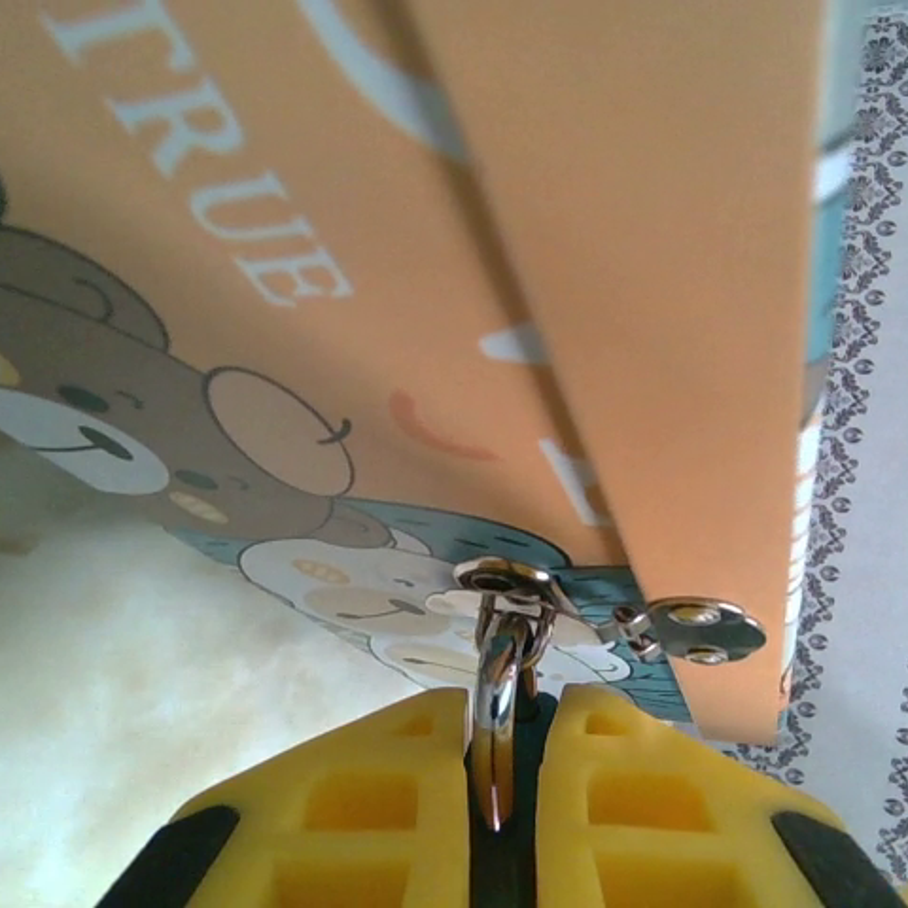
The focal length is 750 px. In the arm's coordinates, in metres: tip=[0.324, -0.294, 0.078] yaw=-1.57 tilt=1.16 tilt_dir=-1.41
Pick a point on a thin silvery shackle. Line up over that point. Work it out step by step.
Thin silvery shackle: at (498, 666)
Going straight down, the gripper lands at: (142, 624)
Offset right in the image ≈ -0.013 m (measured parallel to the ground, though from here the point appears right of the landing spot)
Offset up in the image ≈ 0.019 m (measured parallel to the ground, though from here the point appears below the landing spot)
Image right, in the arm's axes = (cos(yaw), sin(yaw)) = (cos(-1.57), sin(-1.57)) = (0.001, -1.000)
Image up, in the arm's axes = (-sin(yaw), cos(yaw)) = (1.000, 0.001)
Move = offset right × image right + offset up × image up = -0.013 × (0.001, -1.000) + 0.019 × (1.000, 0.001) = (0.019, 0.013) m
Target = tip + move = (0.324, -0.294) + (0.019, 0.013) = (0.343, -0.281) m
Length of the move = √(0.019² + 0.013²) = 0.023 m
Already lined up (within 0.02 m)? 0.023 ≥ 0.02, so no
